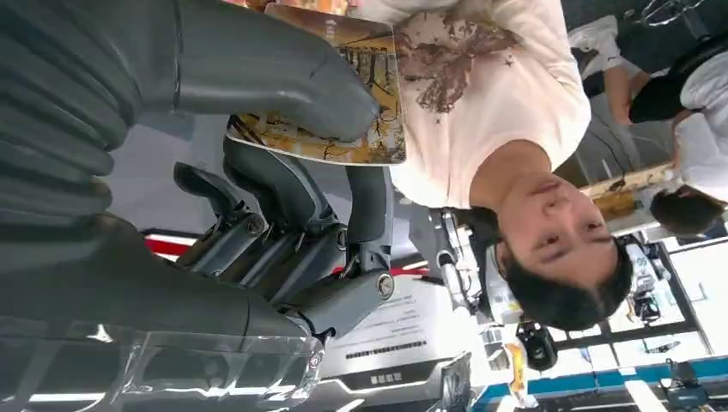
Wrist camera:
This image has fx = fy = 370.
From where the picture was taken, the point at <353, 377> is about 286.6 in away.
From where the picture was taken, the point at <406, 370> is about 266.9 in away.
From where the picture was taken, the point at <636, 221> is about 90.7 in away.
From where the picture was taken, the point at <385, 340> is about 283.9 in away.
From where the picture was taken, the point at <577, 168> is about 86.4 in away.
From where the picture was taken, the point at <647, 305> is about 131.1 in away.
